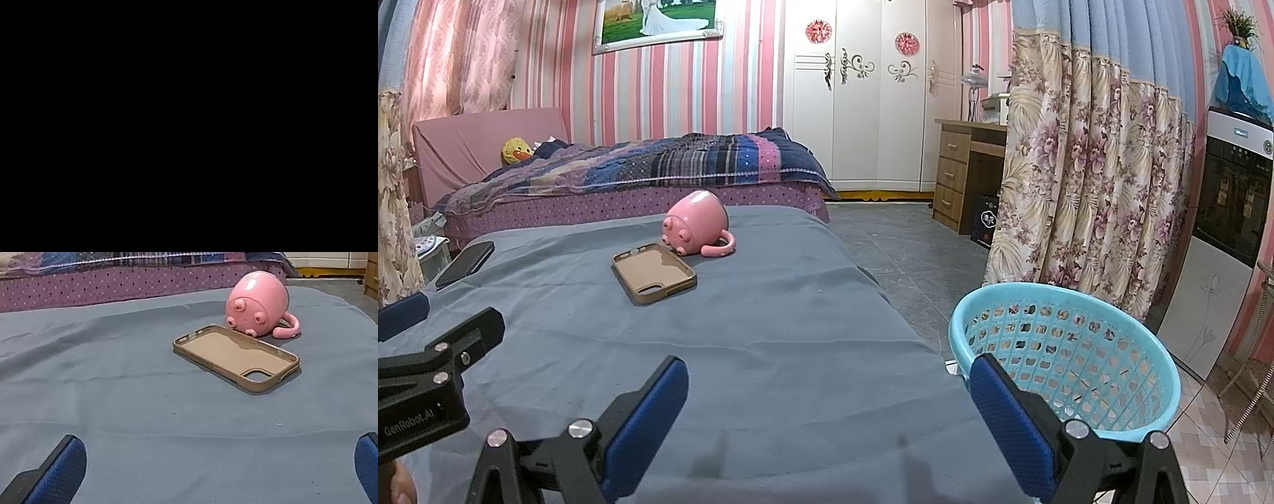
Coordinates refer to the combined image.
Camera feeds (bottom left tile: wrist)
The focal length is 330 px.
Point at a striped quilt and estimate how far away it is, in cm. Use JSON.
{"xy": [91, 253], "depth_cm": 122.4}
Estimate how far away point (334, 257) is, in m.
2.783
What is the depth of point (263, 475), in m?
0.220
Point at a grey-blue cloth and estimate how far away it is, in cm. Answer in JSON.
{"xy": [166, 460], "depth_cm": 23.3}
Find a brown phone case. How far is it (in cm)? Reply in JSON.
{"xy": [236, 359], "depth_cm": 37.2}
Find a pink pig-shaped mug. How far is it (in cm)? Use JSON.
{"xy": [257, 306], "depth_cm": 40.5}
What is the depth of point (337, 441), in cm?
24.6
